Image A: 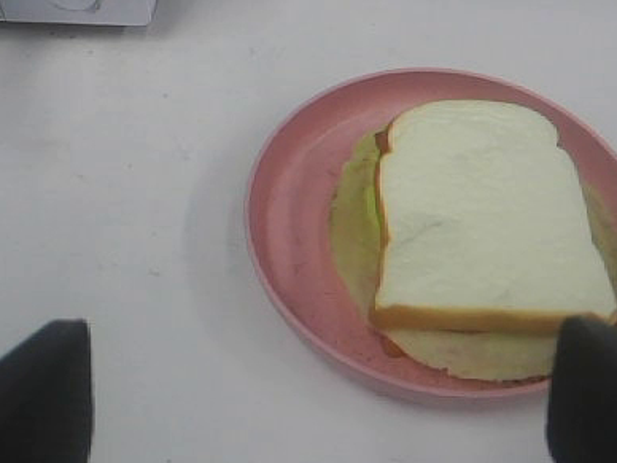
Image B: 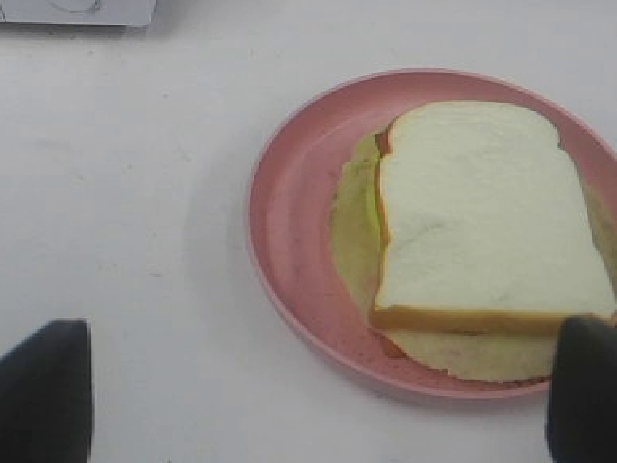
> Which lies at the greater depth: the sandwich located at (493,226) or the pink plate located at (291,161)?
The pink plate.
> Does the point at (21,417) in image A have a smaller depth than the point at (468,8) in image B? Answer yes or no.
Yes.
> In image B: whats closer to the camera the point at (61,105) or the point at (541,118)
The point at (541,118).
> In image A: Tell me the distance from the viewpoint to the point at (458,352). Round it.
0.37 metres.
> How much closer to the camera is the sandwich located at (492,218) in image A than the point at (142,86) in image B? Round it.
0.12 metres.
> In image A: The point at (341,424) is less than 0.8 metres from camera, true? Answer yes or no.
Yes.
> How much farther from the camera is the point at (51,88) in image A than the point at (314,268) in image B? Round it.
0.08 metres.
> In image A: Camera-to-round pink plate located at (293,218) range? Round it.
0.43 metres.
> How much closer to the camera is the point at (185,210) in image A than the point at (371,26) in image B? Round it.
0.09 metres.
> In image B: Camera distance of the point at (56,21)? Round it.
0.50 metres.
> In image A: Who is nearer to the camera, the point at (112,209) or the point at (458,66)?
The point at (112,209).
